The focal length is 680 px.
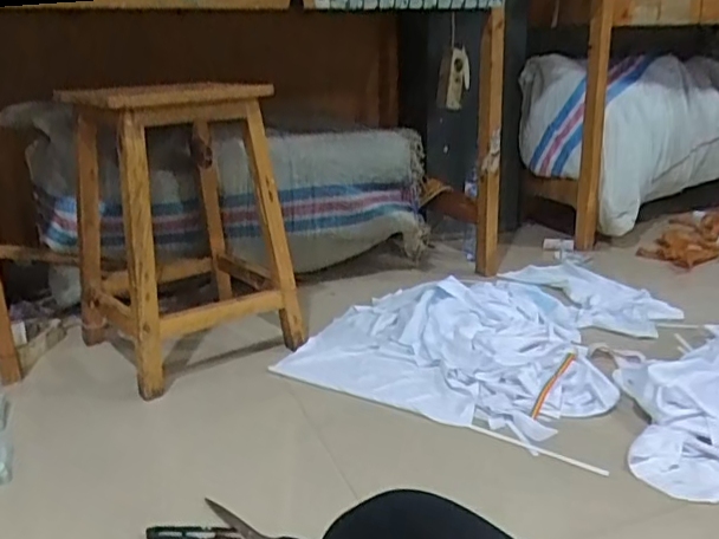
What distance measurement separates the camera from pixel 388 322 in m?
1.402

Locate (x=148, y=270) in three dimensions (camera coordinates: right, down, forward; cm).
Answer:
(-34.8, 0.1, 112.7)

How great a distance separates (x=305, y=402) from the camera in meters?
1.120

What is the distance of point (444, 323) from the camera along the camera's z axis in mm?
1358

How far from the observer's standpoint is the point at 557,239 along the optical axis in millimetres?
1926

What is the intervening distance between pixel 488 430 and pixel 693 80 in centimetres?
122.2

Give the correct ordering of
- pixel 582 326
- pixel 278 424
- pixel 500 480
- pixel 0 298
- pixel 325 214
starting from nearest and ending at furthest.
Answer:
pixel 500 480 < pixel 278 424 < pixel 0 298 < pixel 582 326 < pixel 325 214

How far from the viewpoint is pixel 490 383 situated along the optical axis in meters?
1.166

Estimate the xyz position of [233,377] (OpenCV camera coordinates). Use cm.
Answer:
(-22.7, 19.5, 123.2)

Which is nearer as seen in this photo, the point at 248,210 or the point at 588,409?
the point at 588,409

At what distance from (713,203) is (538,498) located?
1534 millimetres

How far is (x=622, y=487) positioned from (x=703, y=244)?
1.111m

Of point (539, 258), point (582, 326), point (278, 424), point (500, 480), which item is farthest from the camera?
point (539, 258)

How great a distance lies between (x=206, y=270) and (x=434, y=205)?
605 millimetres

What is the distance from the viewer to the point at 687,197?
2100 mm

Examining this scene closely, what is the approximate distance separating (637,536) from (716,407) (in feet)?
0.961

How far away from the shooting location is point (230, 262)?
4.724 feet

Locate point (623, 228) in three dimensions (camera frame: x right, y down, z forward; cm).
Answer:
(75.4, -11.6, 195.1)

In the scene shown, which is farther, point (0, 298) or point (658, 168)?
point (658, 168)

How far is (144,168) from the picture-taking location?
3.547ft

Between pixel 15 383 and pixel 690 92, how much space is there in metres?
1.737

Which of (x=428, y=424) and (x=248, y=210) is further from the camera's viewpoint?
(x=248, y=210)

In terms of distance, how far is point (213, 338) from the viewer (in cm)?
138.1
